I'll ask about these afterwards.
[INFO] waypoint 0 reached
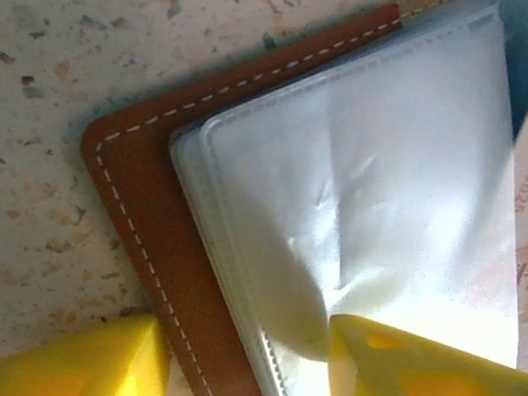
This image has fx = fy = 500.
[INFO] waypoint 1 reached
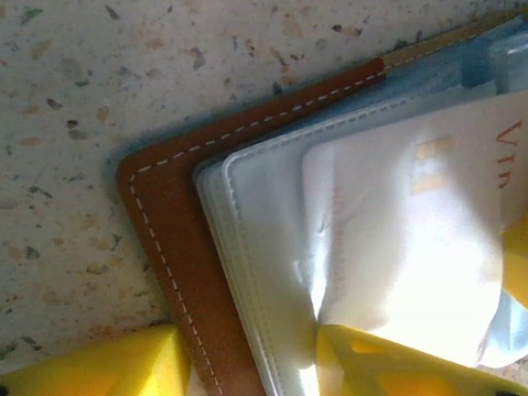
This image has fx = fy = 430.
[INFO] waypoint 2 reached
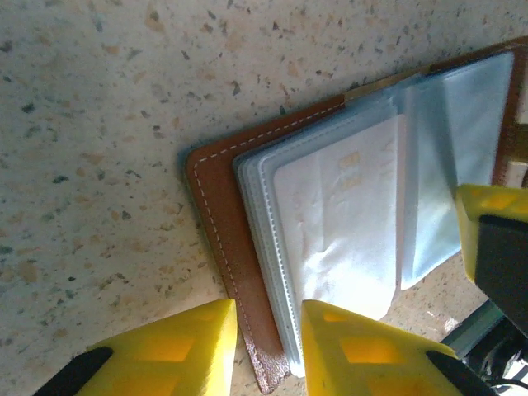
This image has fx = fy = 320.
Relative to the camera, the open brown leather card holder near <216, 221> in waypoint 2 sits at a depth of 9.3 cm.
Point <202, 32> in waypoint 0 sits 7.7 cm from the camera.
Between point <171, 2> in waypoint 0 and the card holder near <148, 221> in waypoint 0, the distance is 3.5 cm.
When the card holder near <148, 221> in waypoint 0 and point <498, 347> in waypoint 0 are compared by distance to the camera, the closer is the card holder near <148, 221> in waypoint 0.
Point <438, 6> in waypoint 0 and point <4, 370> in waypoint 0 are 9.1 cm apart.
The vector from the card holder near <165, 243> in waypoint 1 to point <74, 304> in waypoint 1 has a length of 2.1 cm.
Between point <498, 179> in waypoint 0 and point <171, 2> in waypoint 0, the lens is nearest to point <171, 2> in waypoint 0.
